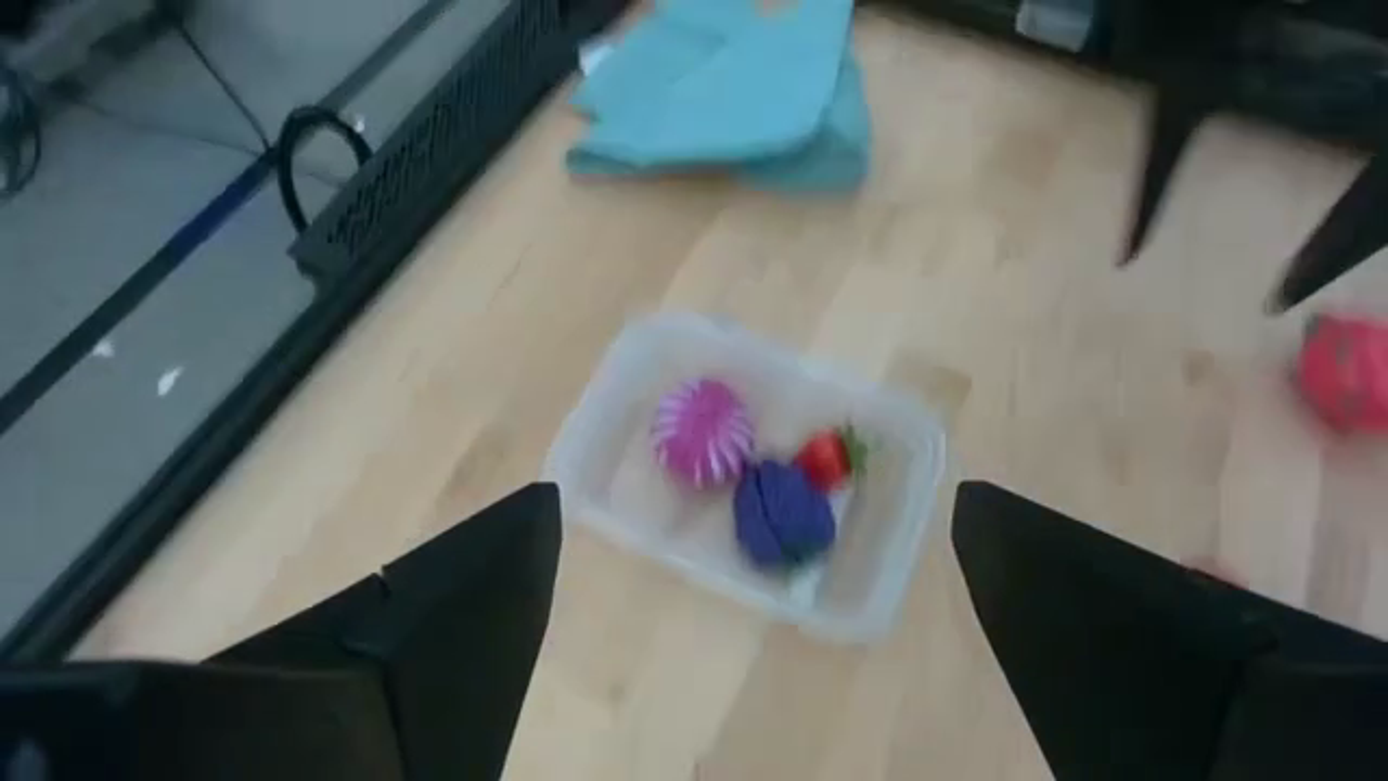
Question: If someone wrote a minus sign in front of their answer for the length of the small strawberry at [831, 456] minus the length of the pink striped ball at [701, 430], did they err?
Answer: no

Question: Which would take fewer copies to span the length of a table: the pink striped ball at [701, 430] or the small strawberry at [831, 456]?
Answer: the pink striped ball

